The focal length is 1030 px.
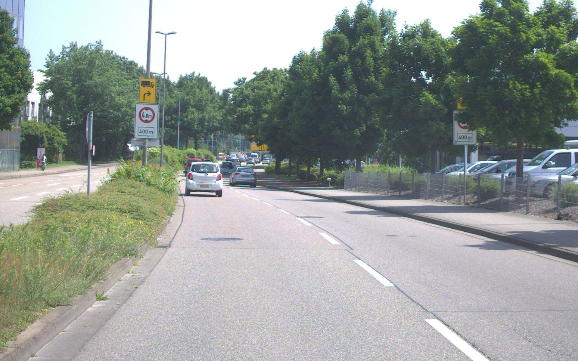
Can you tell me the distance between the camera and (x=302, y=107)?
66407 mm

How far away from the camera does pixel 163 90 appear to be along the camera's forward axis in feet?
121

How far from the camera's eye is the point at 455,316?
1057cm

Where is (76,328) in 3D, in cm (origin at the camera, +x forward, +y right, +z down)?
(952, -194, 139)

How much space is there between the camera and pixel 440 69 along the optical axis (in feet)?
154

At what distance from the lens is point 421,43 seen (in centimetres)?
4417

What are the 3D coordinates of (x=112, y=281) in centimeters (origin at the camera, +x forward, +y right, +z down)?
(1167, -198, 117)

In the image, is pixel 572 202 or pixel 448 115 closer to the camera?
pixel 572 202

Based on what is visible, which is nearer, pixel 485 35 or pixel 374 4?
pixel 485 35

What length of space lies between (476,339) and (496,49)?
24.3 metres

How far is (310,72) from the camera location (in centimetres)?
7984

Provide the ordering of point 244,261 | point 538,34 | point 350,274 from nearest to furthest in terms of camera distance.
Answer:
point 350,274 → point 244,261 → point 538,34

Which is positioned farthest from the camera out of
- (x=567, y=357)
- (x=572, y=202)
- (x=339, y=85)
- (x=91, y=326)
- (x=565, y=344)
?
(x=339, y=85)

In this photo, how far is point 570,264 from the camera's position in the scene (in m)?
16.2

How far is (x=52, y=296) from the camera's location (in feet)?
31.2

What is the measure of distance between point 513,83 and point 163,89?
484 inches

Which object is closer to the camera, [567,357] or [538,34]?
[567,357]

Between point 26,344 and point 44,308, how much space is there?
1617mm

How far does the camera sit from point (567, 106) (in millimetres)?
32860

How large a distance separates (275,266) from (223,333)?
588cm

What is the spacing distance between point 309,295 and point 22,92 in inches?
2599

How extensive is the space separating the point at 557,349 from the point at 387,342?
4.71 feet

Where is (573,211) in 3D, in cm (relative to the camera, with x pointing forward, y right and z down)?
(2798, 776, 94)
